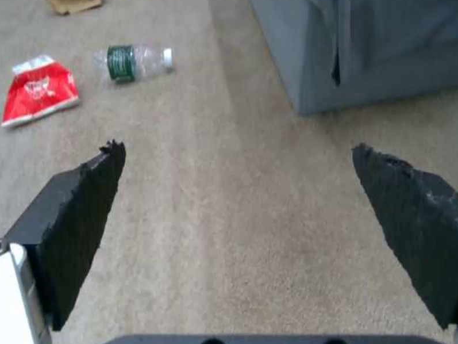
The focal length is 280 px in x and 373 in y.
**The length of the bottle is what in cm?**
roughly 17.1 cm

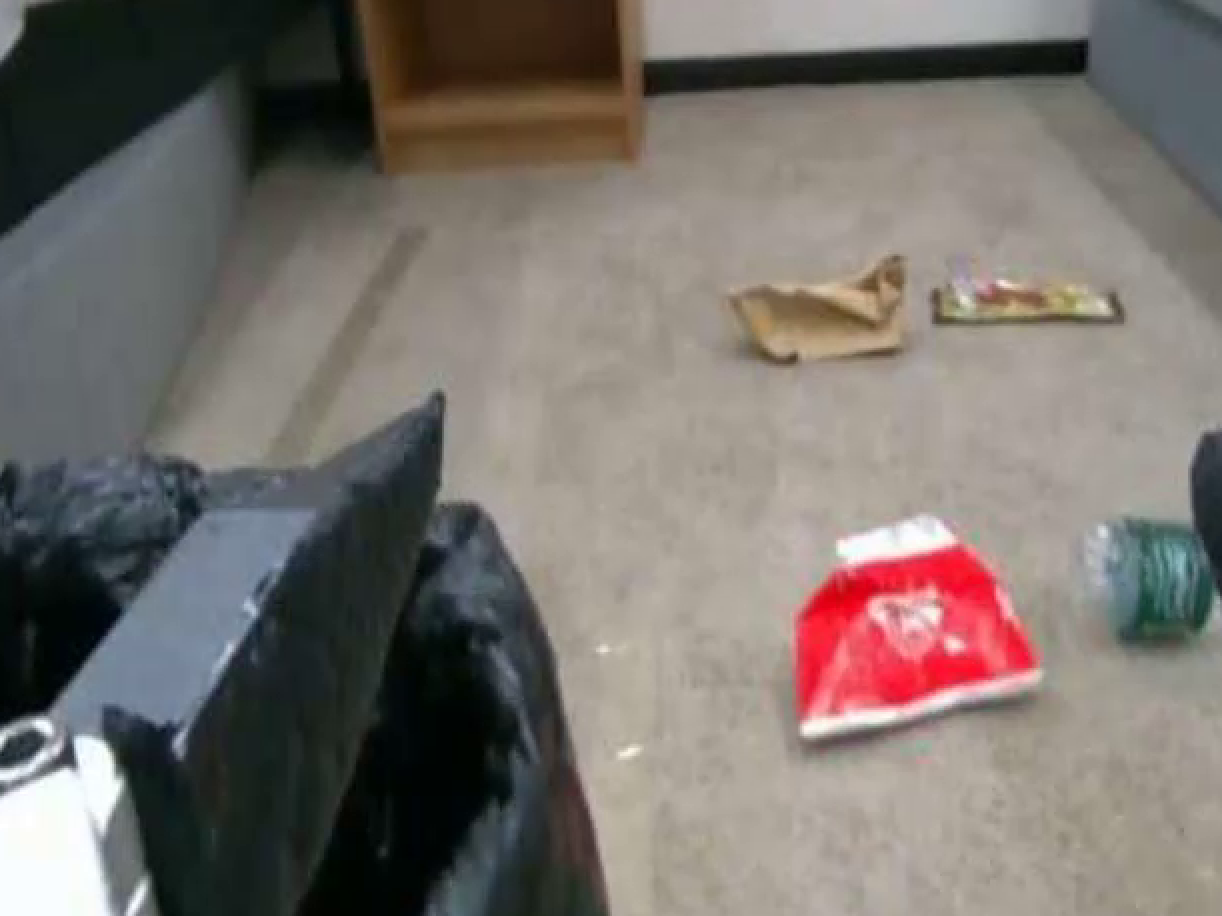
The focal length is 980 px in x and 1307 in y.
**The length of the red snack bag is what in cm?**
roughly 15.1 cm

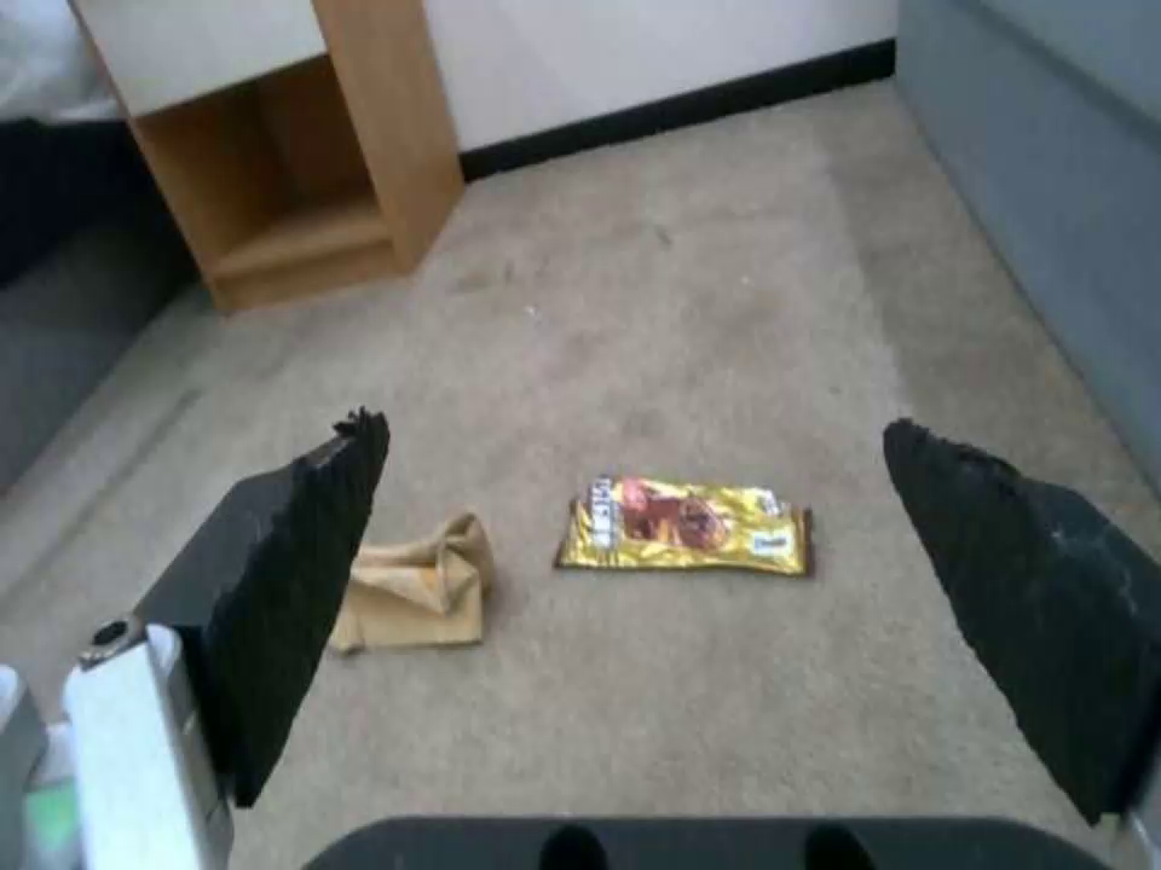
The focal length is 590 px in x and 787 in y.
**The length of the yellow-brown snack wrapper is what in cm?**
roughly 19.9 cm

